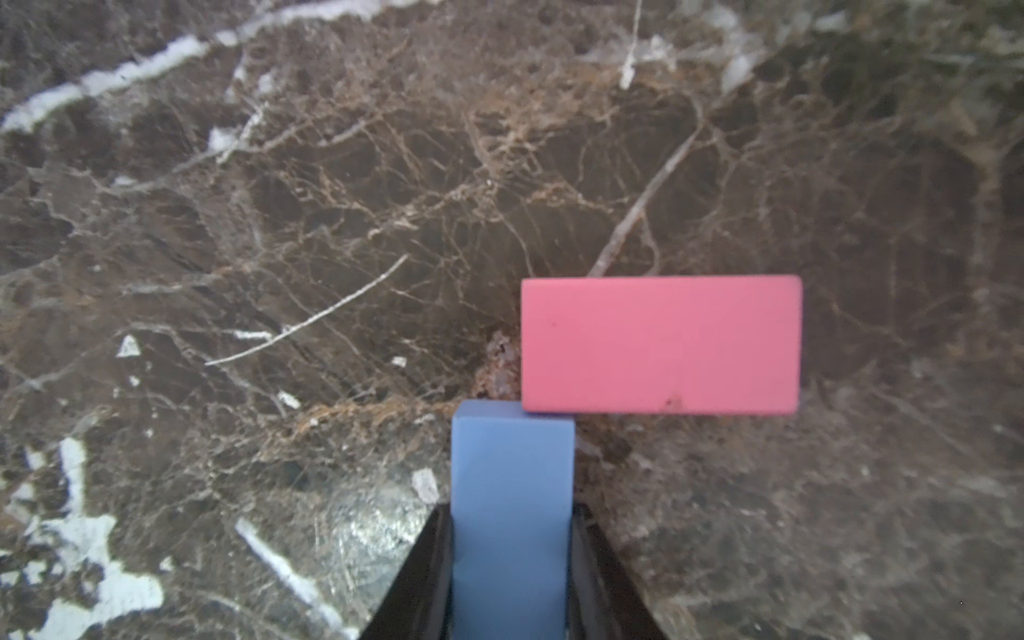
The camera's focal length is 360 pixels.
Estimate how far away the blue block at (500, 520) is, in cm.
8.3
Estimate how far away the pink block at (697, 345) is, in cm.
7.7
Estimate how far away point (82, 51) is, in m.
0.102
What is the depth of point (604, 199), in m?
0.094
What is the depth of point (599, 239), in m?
0.094
